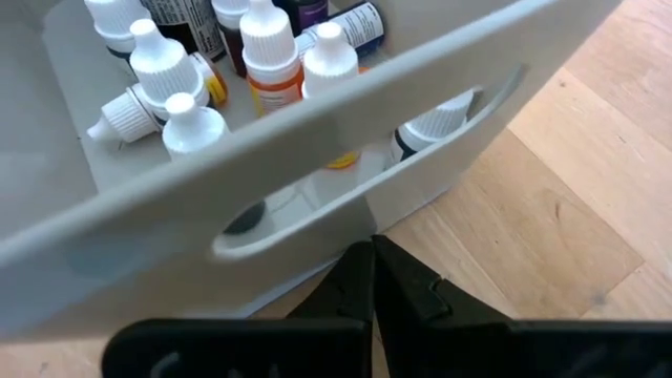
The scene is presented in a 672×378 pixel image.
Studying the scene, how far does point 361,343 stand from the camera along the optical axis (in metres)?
0.035

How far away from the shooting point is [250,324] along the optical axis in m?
0.035

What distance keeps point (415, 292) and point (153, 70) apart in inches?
4.63

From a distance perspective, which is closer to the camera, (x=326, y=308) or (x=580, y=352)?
(x=580, y=352)

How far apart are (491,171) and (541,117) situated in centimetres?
3.5

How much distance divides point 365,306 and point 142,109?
0.129 m

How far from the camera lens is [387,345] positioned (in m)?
0.084

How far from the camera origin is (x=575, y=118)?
5.60 inches

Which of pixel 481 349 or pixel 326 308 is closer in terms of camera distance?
pixel 481 349

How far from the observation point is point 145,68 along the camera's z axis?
0.122 meters

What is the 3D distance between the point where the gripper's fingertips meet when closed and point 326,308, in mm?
49

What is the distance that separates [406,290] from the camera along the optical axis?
2.73 inches

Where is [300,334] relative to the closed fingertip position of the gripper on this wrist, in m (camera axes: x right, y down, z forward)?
(-0.014, -0.004, -0.075)

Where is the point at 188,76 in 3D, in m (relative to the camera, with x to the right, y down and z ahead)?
(-0.057, -0.044, 0.130)

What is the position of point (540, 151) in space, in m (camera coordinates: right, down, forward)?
(0.082, -0.016, 0.136)

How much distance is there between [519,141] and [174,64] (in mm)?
138

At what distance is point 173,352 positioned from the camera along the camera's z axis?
0.117 feet

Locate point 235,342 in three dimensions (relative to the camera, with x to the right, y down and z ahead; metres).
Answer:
(-0.011, 0.016, 0.035)

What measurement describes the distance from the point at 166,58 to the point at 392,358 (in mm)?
124

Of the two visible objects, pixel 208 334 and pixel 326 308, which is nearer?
pixel 208 334

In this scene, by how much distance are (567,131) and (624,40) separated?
0.221 feet

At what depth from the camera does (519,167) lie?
134 millimetres

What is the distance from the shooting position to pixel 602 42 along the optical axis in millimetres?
161
